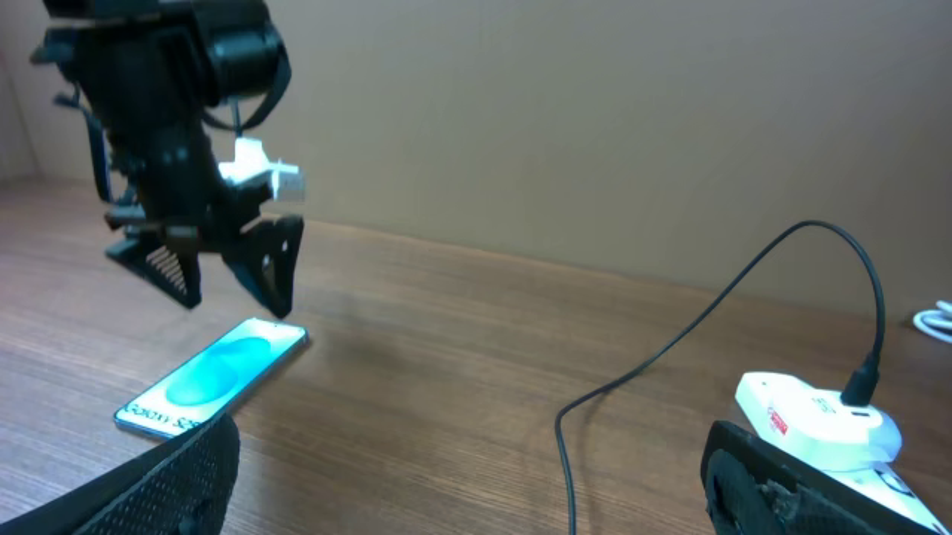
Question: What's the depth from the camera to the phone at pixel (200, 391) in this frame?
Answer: 36.0cm

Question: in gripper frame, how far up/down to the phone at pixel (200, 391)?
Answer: down by 16.4cm

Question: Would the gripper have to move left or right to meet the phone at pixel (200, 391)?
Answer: left

